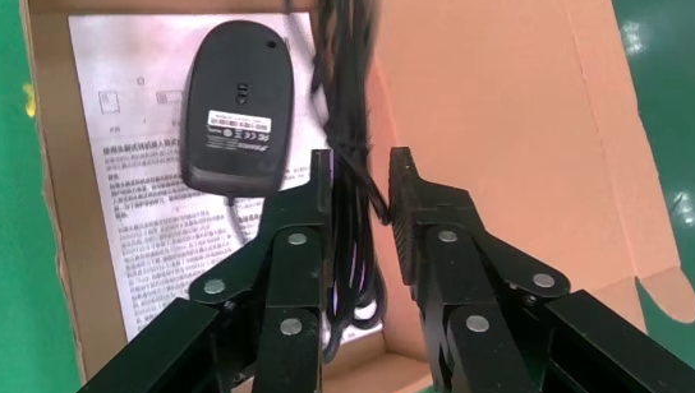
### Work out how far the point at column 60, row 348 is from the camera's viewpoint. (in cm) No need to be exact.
Around 26 centimeters

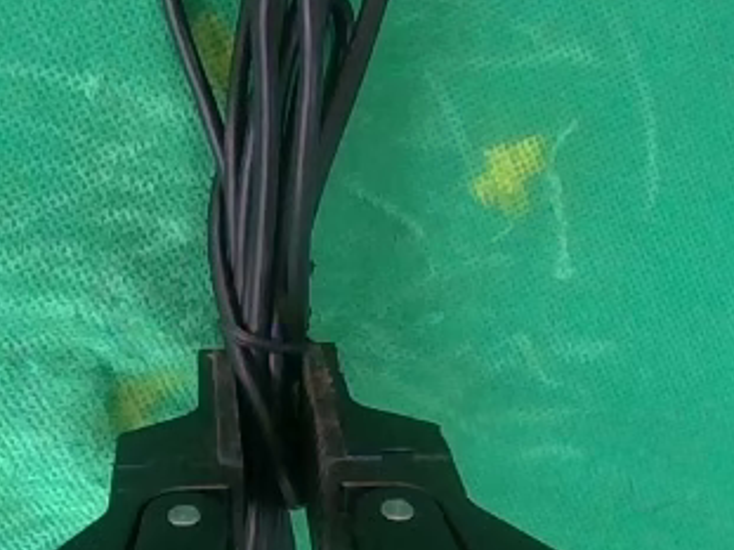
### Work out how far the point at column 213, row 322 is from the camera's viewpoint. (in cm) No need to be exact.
Around 17 centimeters

